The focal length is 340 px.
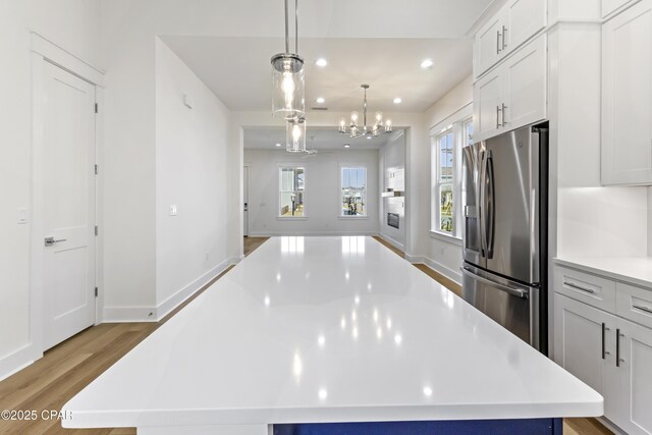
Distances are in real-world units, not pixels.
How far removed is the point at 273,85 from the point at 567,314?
2.04m

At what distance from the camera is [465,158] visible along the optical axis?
3.05 metres

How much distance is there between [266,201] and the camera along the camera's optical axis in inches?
417

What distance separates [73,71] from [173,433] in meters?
3.45

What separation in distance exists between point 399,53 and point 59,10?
316 cm

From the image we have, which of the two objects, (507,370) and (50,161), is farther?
(50,161)

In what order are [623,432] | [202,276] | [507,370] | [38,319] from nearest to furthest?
[507,370] < [623,432] < [38,319] < [202,276]

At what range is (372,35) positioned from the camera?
11.4 ft

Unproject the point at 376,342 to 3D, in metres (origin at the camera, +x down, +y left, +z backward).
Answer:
(0.30, -0.12, -0.81)

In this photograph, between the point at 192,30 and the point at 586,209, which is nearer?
the point at 586,209

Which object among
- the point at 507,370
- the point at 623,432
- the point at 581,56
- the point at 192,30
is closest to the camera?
the point at 507,370

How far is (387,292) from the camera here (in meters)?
1.25

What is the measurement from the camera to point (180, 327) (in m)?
0.90

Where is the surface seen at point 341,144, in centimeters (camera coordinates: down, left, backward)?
(-202, -44, -943)

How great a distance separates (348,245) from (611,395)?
66.0 inches

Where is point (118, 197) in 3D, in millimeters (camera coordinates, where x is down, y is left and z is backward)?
(-200, 2037, -3361)

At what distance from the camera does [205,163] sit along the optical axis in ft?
15.9

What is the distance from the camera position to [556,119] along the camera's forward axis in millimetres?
2055

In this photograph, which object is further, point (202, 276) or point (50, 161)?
point (202, 276)

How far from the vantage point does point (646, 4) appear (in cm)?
177

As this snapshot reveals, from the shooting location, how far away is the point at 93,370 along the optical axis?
246cm

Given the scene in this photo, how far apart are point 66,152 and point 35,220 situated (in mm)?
691

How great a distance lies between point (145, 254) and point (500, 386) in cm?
346
